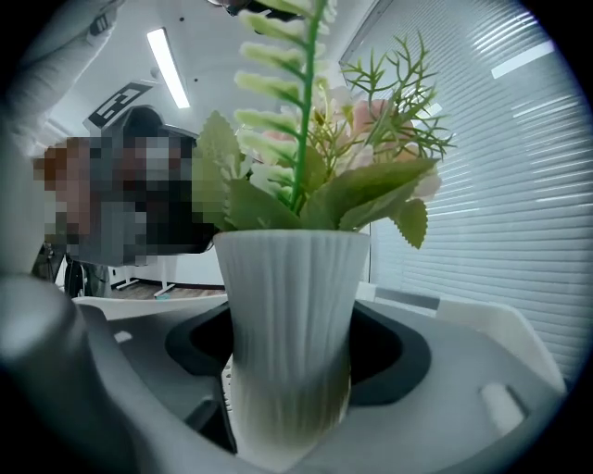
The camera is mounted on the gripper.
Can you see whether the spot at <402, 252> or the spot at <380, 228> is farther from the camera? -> the spot at <380, 228>
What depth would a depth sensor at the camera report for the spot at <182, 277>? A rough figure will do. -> 7 feet
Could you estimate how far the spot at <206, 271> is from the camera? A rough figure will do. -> 8 feet
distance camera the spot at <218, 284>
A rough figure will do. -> 8 feet
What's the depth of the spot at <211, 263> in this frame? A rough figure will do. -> 8 feet
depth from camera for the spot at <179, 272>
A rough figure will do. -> 7 feet
